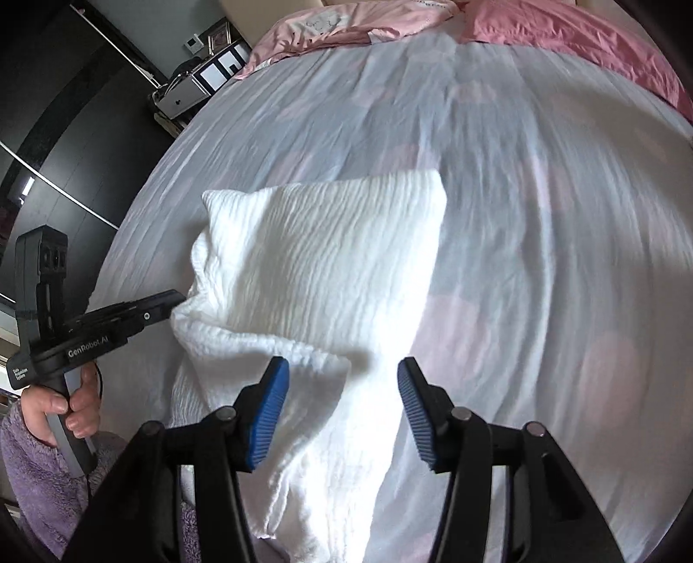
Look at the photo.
### What's the depth to the spot at <227, 152> (cm)? Answer in JSON.
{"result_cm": 42.6}

### Estimate how far from the lens the spot at <442, 294> is. (Unit: cm) Answer in JSON.
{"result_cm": 19.2}

### How far does the spot at <463, 431> sit from the spot at <173, 152> (cm)? Answer in JSON.
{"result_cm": 92.7}

### What's the camera depth reading for the spot at <173, 152> (cm)? Answer in JSON.
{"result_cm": 62.2}

### Estimate the real-world distance between the spot at <227, 152> and the spot at <304, 71>. (Unit: cm) Answer in JSON.
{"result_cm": 30.2}

### How far does the spot at <304, 71> lie from the point of view of this shot (cm)? Answer in JSON.
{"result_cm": 47.9}

